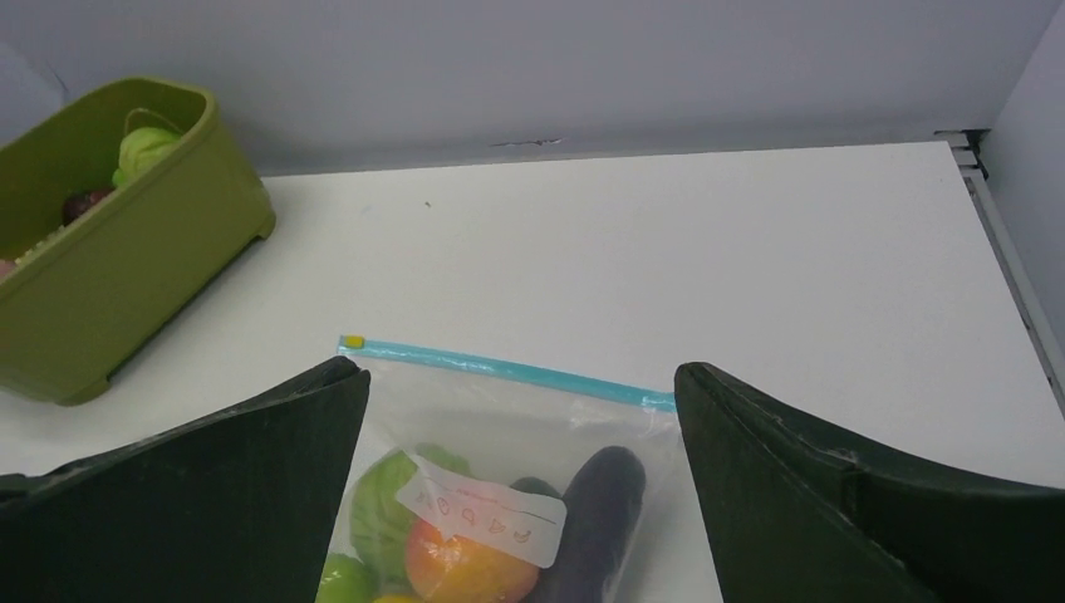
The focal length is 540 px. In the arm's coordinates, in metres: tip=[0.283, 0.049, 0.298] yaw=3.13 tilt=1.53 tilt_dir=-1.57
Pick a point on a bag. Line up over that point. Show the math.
Bag: pixel (515, 459)
Where the gripper would land: (615, 557)
Offset right in the image ≈ -0.081 m
Offset up in the image ≈ 0.092 m
Image right, in the arm's axes = (cos(yaw), sin(yaw)) = (cos(3.13), sin(3.13)) = (-1.000, 0.012)
Image up, in the arm's axes = (-sin(yaw), cos(yaw)) = (-0.012, -1.000)
Move = offset right × image right + offset up × image up = -0.081 × (-1.000, 0.012) + 0.092 × (-0.012, -1.000) = (0.080, -0.093) m
Target = tip + move = (0.283, 0.049) + (0.080, -0.093) = (0.363, -0.044) m
Length of the move = √(0.080² + (-0.093)²) = 0.123 m
Lined up to begin with (within 0.02 m)? 0.123 ≥ 0.02, so no
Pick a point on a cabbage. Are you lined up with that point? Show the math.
Cabbage: pixel (382, 520)
Where the gripper would land: (615, 557)
Offset right in the image ≈ -0.146 m
Offset up in the image ≈ 0.023 m
Image right, in the arm's axes = (cos(yaw), sin(yaw)) = (cos(3.13), sin(3.13)) = (-1.000, 0.012)
Image up, in the arm's axes = (-sin(yaw), cos(yaw)) = (-0.012, -1.000)
Move = offset right × image right + offset up × image up = -0.146 × (-1.000, 0.012) + 0.023 × (-0.012, -1.000) = (0.146, -0.025) m
Target = tip + move = (0.283, 0.049) + (0.146, -0.025) = (0.429, 0.024) m
Length of the move = √(0.146² + (-0.025)²) = 0.148 m
Lined up (within 0.02 m)? 0.148 ≥ 0.02, so no
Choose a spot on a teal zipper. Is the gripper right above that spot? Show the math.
Teal zipper: pixel (574, 383)
Where the gripper would land: (615, 557)
Offset right in the image ≈ -0.028 m
Offset up in the image ≈ 0.156 m
Image right, in the arm's axes = (cos(yaw), sin(yaw)) = (cos(3.13), sin(3.13)) = (-1.000, 0.012)
Image up, in the arm's axes = (-sin(yaw), cos(yaw)) = (-0.012, -1.000)
Move = offset right × image right + offset up × image up = -0.028 × (-1.000, 0.012) + 0.156 × (-0.012, -1.000) = (0.026, -0.156) m
Target = tip + move = (0.283, 0.049) + (0.026, -0.156) = (0.309, -0.107) m
Length of the move = √(0.026² + (-0.156)²) = 0.158 m
Lined up (within 0.02 m)? 0.158 ≥ 0.02, so no
